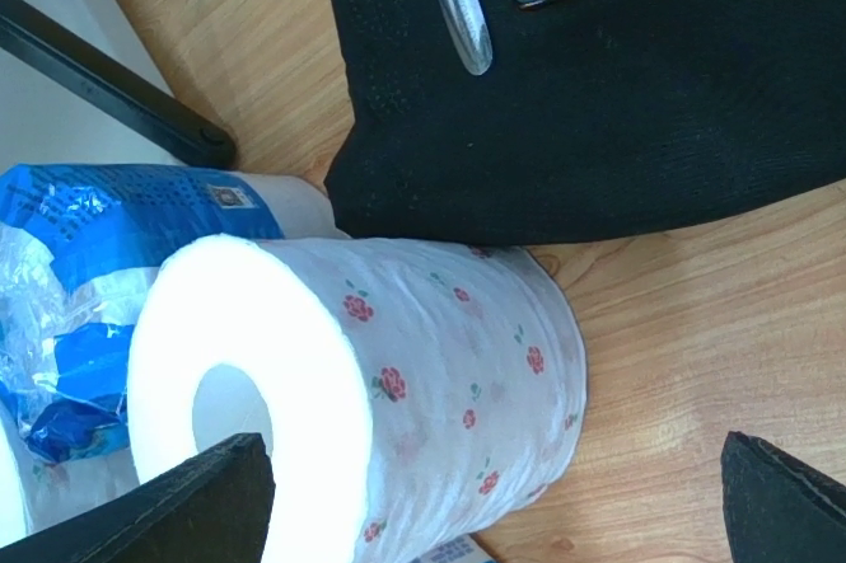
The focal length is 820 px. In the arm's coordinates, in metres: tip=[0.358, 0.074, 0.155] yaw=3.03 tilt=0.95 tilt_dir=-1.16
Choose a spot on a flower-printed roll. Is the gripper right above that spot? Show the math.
Flower-printed roll: at (361, 407)
Spot straight below the gripper: (748, 372)
Gap right in the picture ≈ -0.057 m
Gap up in the picture ≈ 0.000 m
Picture right, in the arm's axes = (cos(yaw), sin(yaw)) = (cos(3.03), sin(3.03)) = (-0.994, 0.111)
Picture up, in the arm's axes = (-sin(yaw), cos(yaw)) = (-0.111, -0.994)
Move = gap right × picture right + gap up × picture up = -0.057 × (-0.994, 0.111) + 0.000 × (-0.111, -0.994) = (0.057, -0.006) m
Target = tip + move = (0.358, 0.074) + (0.057, -0.006) = (0.415, 0.068) m
Length of the move = √(0.057² + (-0.006)²) = 0.057 m
Lined up (within 0.02 m)? 0.057 ≥ 0.02, so no
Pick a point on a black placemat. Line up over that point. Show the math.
Black placemat: at (840, 73)
Spot straight below the gripper: (748, 372)
Gap right in the picture ≈ 0.031 m
Gap up in the picture ≈ 0.086 m
Picture right, in the arm's axes = (cos(yaw), sin(yaw)) = (cos(3.03), sin(3.03)) = (-0.994, 0.111)
Picture up, in the arm's axes = (-sin(yaw), cos(yaw)) = (-0.111, -0.994)
Move = gap right × picture right + gap up × picture up = 0.031 × (-0.994, 0.111) + 0.086 × (-0.111, -0.994) = (-0.040, -0.082) m
Target = tip + move = (0.358, 0.074) + (-0.040, -0.082) = (0.318, -0.008) m
Length of the move = √((-0.040)² + (-0.082)²) = 0.091 m
Lined up before the move (within 0.02 m)? 0.091 ≥ 0.02, so no
